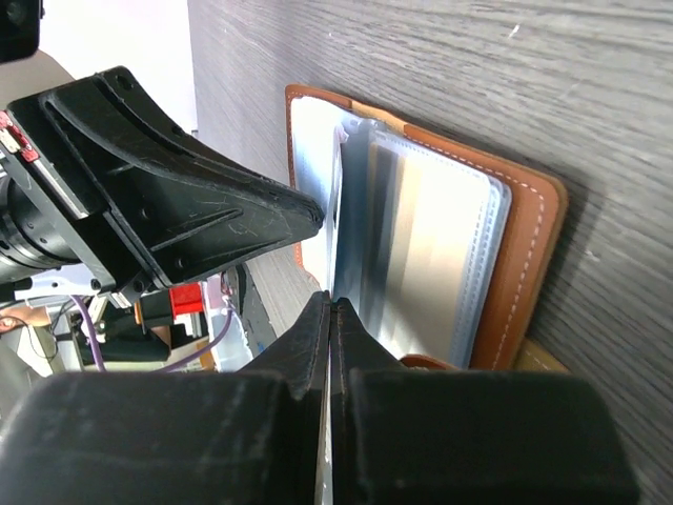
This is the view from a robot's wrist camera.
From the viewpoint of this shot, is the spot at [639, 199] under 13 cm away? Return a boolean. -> true
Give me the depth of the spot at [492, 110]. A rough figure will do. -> It's about 10 cm away.
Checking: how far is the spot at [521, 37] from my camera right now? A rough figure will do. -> 9 cm, roughly.
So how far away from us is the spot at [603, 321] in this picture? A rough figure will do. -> About 8 cm from the camera.
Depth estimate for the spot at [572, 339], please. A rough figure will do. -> The depth is 9 cm.
